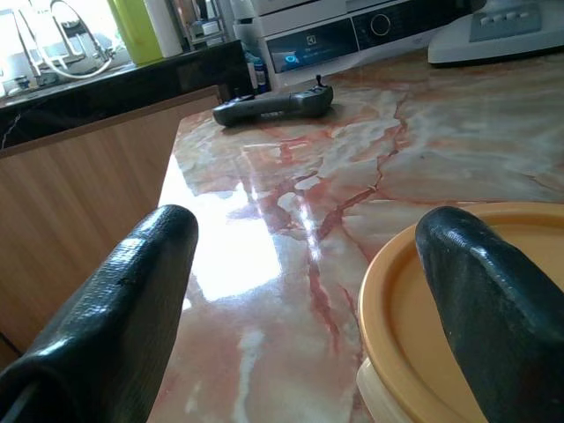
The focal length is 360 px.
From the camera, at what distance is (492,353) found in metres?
0.068

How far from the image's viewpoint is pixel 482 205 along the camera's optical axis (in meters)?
0.181

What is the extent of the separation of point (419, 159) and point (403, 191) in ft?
0.210

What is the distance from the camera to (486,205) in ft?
0.590

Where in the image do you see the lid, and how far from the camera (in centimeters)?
[393,300], 14.6 centimeters

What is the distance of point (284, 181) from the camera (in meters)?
0.388

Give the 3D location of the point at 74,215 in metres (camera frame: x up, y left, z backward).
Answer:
(-0.008, 0.641, -1.080)

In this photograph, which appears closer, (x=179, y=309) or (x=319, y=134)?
(x=179, y=309)

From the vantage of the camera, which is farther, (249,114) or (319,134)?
(249,114)

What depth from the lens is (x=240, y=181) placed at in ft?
1.361

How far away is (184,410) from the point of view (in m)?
0.183

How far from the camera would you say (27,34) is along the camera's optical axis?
3.699 feet

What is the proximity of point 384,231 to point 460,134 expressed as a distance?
19.4 cm

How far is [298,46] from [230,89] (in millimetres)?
236

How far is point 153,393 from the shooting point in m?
0.073

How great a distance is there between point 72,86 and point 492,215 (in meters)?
1.086

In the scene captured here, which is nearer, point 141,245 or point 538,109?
point 141,245

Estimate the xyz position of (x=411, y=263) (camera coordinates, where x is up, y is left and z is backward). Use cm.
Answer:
(-2.3, -5.9, -16.1)
